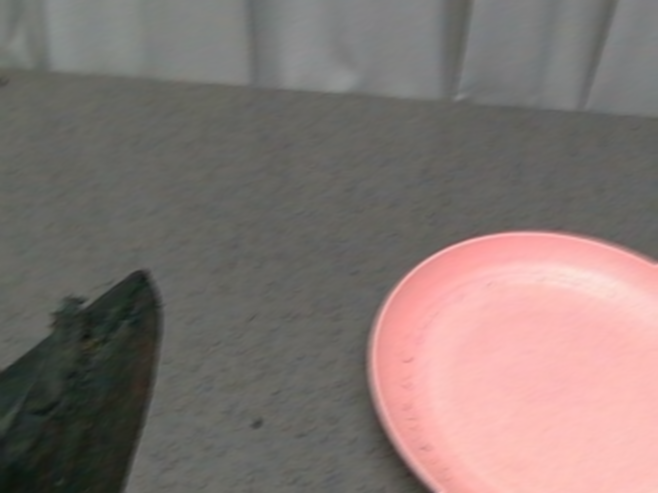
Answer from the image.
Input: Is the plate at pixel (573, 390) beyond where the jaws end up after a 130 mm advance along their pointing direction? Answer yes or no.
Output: yes
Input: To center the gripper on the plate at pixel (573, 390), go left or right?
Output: right
